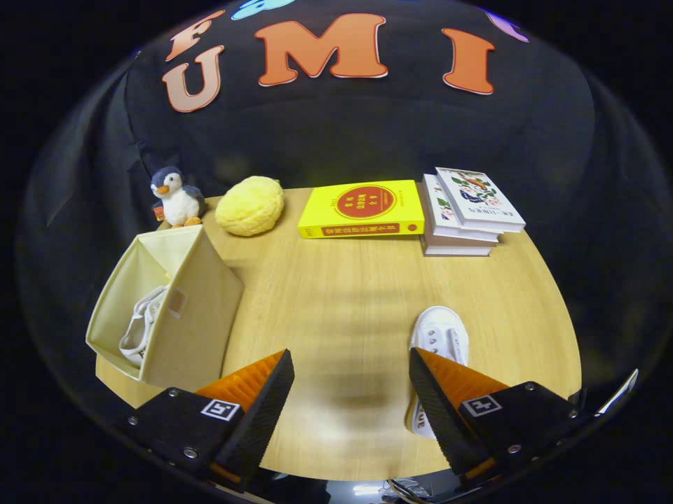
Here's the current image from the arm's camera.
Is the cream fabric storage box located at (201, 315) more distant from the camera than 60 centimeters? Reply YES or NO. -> NO
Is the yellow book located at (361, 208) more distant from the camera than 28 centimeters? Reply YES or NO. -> YES
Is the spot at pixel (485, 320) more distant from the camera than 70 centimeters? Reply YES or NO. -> NO
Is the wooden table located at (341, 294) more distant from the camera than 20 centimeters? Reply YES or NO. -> YES
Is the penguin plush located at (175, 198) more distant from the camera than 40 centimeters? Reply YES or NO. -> YES
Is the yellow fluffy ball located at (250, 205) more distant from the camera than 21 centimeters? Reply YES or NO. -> YES
